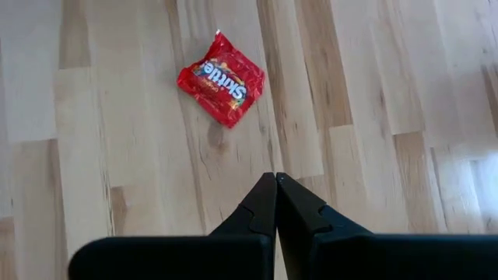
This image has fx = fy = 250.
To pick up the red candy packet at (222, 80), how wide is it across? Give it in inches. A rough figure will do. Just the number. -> 3
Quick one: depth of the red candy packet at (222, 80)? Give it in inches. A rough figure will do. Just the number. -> 10
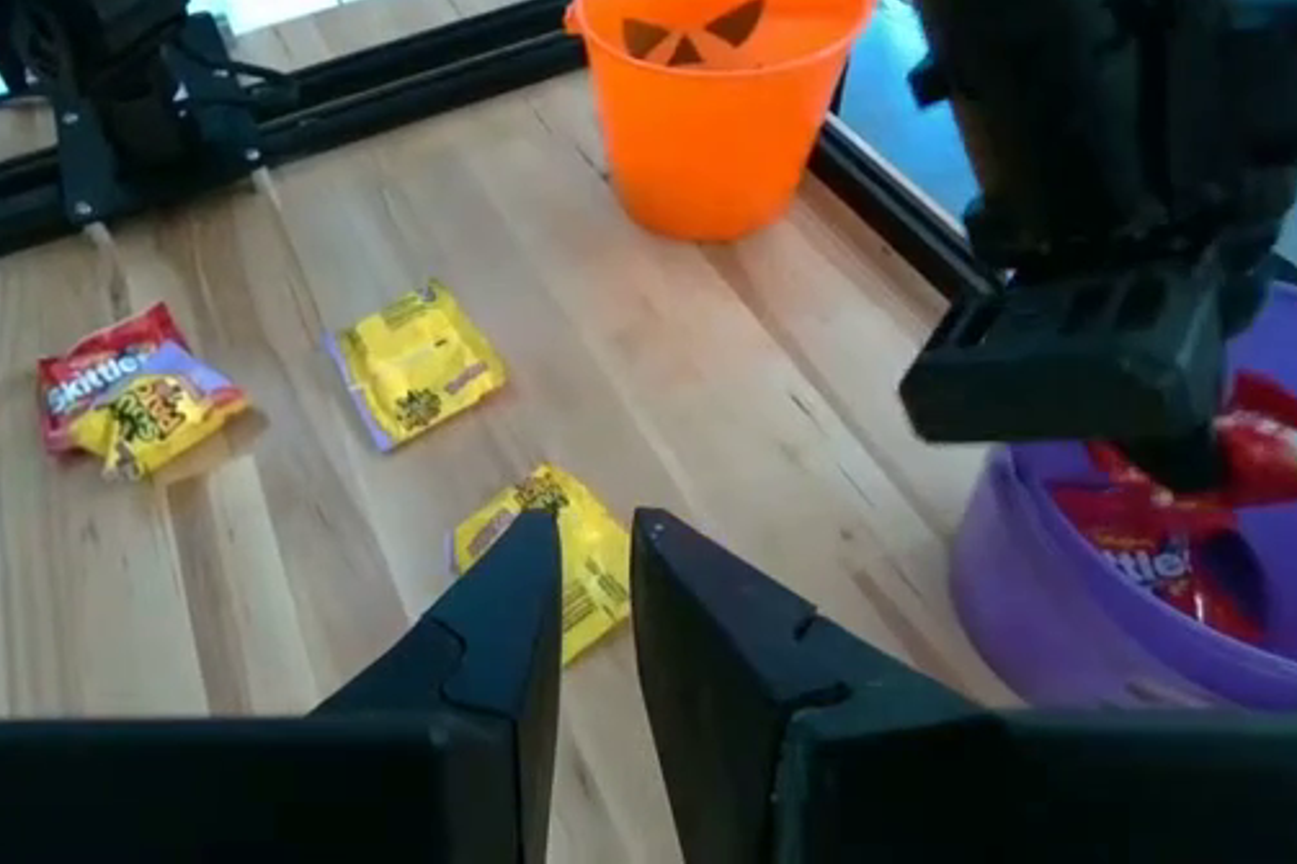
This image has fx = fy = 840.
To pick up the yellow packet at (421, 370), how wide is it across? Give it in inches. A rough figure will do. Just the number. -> 3
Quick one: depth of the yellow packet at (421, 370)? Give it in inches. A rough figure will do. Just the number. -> 17
